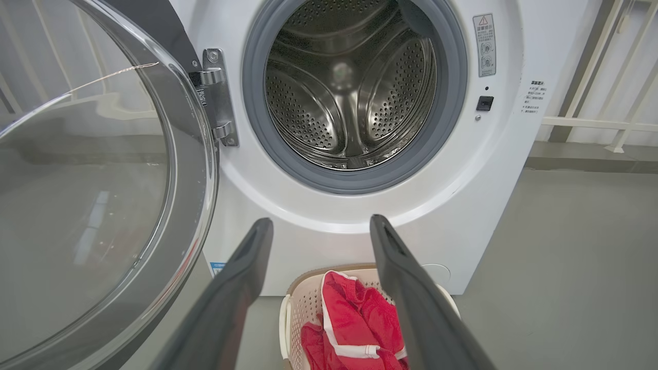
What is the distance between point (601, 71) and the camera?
3.423ft

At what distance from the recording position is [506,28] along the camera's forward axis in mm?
339

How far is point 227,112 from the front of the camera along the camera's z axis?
1.295 ft

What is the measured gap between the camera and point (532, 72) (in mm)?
353

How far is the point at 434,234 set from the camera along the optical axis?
20.32 inches

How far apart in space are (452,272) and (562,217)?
76.1 cm

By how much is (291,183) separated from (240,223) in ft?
0.461

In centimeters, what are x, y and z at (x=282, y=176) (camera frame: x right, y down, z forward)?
(-8.9, -3.9, 47.1)

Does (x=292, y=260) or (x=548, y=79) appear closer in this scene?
(x=548, y=79)

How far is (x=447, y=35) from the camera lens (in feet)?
1.150

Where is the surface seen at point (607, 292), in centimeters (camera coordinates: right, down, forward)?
(77.9, 27.0, 65.5)

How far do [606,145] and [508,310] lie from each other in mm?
1226

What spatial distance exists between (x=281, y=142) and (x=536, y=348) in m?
0.685

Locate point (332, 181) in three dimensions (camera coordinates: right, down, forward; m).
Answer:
(0.006, -0.029, 0.478)

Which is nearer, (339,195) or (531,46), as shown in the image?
(531,46)

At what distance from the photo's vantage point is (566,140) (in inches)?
48.04

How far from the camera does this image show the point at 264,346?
50.3 cm

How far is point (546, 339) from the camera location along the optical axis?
534 mm

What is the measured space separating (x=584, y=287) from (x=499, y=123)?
25.25 inches

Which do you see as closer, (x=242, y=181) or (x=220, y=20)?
(x=220, y=20)

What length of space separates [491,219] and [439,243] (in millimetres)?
110
